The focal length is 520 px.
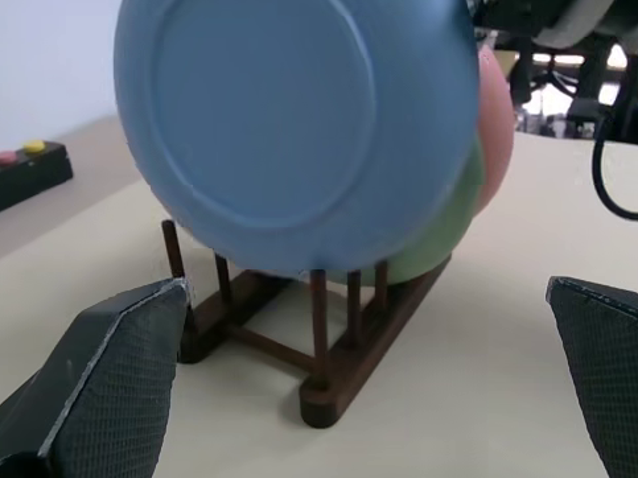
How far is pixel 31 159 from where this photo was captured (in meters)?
0.56

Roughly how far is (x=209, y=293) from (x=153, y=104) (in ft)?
0.58

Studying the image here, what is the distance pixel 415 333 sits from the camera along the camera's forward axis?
13.86 inches

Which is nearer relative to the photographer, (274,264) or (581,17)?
(581,17)

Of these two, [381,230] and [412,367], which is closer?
[381,230]

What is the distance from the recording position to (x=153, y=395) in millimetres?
83

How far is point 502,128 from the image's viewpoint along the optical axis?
31.4 cm

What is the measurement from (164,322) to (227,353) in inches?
10.07

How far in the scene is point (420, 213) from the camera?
236 millimetres

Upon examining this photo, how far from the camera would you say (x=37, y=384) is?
0.06 meters

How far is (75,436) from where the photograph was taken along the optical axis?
0.06 metres

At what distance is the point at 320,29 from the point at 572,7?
0.10m

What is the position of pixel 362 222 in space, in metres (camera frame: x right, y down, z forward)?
(0.020, -0.007, 0.238)

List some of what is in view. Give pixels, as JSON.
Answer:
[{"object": "green plate", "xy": [432, 244]}]

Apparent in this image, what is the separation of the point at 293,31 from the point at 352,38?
0.02m

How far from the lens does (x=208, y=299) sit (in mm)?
369

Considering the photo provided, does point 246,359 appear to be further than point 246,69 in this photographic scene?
Yes

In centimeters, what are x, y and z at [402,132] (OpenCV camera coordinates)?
(3.5, -4.4, 21.7)
